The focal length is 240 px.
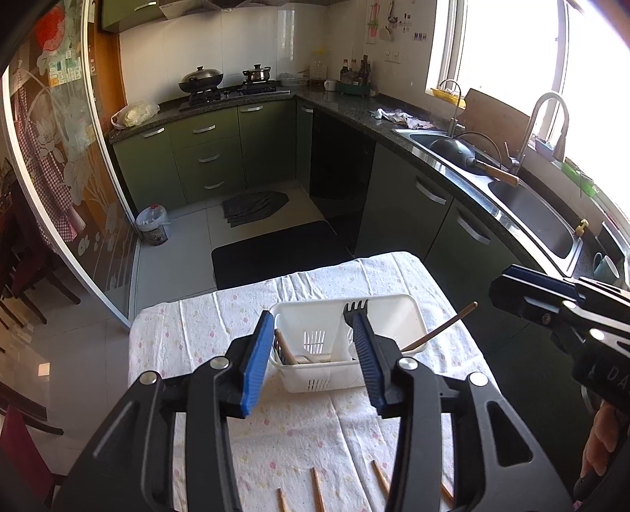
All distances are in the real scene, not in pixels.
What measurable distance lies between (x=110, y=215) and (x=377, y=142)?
4.877 ft

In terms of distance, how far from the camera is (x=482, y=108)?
76.4cm

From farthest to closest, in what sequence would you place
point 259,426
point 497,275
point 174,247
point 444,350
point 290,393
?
point 174,247 → point 497,275 → point 444,350 → point 290,393 → point 259,426

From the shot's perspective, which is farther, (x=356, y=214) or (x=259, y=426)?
(x=356, y=214)

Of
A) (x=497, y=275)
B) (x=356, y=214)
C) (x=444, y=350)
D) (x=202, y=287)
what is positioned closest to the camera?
(x=444, y=350)

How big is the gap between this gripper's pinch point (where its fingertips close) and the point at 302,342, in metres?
0.138

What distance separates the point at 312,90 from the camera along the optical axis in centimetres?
147.5

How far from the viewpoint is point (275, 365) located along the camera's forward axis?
0.182 m

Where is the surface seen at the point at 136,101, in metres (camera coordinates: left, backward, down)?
(1.420, -1.233, -1.261)

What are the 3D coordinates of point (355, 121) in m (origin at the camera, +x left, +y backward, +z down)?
(-0.180, -0.895, -0.578)

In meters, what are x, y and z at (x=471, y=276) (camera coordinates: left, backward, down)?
(-0.469, -0.608, 0.052)

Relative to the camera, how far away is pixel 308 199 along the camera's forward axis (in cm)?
183.5

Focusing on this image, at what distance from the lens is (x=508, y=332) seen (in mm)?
492

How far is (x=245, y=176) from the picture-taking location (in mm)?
1694

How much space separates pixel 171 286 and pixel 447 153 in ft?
5.065

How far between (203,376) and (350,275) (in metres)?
0.392

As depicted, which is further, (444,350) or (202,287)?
(202,287)

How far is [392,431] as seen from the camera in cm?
26.3

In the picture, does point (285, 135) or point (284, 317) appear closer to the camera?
point (284, 317)

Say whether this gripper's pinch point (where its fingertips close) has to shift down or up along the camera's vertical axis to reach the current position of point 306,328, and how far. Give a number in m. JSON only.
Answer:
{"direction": "down", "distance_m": 0.037}

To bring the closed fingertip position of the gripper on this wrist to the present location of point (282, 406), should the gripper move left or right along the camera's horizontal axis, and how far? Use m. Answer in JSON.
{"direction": "left", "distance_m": 0.041}

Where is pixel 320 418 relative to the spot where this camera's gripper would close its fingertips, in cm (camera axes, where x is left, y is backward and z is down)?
(-1.1, -14.3, 17.9)

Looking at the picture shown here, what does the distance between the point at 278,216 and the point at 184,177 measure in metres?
0.751

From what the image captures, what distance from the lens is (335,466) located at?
22.9 cm

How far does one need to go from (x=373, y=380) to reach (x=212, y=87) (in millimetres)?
1845

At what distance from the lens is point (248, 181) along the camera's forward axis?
1.741m

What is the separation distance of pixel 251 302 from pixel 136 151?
4.897 ft
